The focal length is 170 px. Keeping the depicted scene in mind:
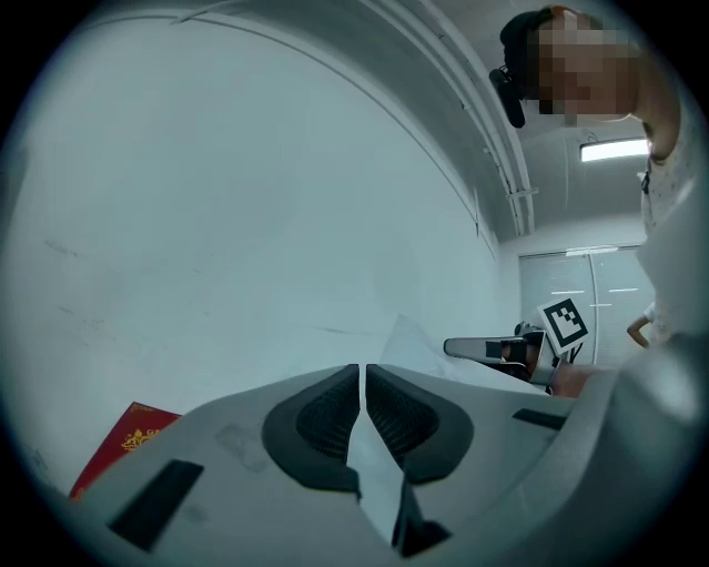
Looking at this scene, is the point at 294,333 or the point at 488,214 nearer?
the point at 294,333

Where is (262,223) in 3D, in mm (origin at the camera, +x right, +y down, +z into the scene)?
(-209, -135, 341)

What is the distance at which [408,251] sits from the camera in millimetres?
644

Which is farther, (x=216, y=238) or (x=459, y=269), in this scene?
(x=459, y=269)

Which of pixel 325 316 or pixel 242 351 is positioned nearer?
pixel 242 351

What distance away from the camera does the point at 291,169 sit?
0.378 m

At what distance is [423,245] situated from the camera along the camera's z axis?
0.711 meters

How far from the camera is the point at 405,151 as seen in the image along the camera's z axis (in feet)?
2.303

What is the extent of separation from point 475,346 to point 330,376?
0.645 ft

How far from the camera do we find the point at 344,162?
47.9 centimetres

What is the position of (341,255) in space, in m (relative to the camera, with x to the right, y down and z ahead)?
(-0.037, -0.077, 0.460)

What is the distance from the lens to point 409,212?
0.669 metres

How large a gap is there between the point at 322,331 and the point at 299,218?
292 millimetres

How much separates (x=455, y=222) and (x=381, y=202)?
2.371 feet

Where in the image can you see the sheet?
(377, 481)

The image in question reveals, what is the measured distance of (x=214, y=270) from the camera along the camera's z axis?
28.2 cm

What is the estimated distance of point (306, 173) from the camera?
1.327ft

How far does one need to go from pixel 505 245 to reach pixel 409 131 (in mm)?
2439
